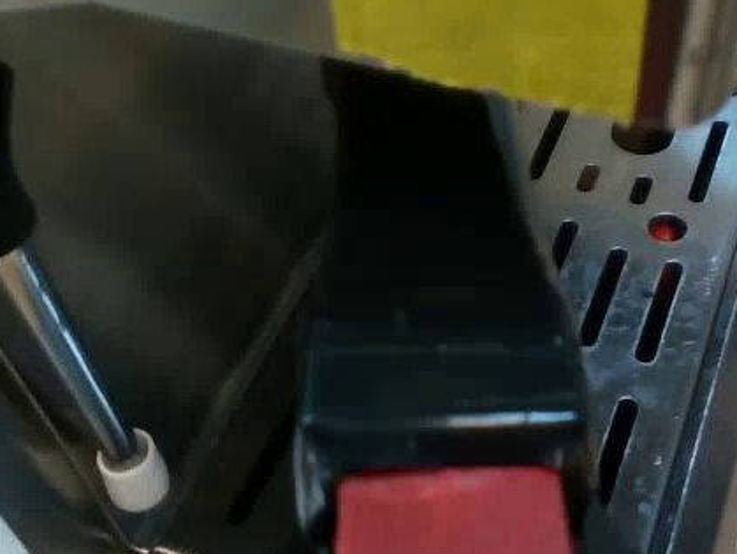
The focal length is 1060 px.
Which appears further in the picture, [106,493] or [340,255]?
[106,493]

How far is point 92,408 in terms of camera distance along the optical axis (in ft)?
0.678

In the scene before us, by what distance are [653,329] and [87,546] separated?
0.502ft

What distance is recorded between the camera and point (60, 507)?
0.222m

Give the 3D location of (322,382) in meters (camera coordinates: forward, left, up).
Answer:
(0.093, 0.004, -0.009)

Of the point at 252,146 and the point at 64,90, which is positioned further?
the point at 252,146

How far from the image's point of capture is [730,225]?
30.3cm

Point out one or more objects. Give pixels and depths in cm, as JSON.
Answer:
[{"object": "drip tray", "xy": [672, 305], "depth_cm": 28.6}, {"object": "steam wand", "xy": [65, 357], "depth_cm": 19.3}]

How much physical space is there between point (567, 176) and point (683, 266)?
0.047 m

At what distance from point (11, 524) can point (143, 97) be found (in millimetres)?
87

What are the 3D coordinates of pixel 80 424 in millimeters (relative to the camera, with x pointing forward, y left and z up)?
(212, 57, -29)

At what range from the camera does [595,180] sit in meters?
0.324

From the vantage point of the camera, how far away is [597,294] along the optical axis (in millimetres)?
292

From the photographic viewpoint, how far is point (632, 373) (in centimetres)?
27.2

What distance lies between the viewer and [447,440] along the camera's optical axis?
0.294ft

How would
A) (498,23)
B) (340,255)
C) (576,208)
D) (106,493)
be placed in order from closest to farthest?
(498,23) < (340,255) < (106,493) < (576,208)

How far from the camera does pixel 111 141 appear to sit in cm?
20.4

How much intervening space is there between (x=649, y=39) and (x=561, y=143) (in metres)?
0.257
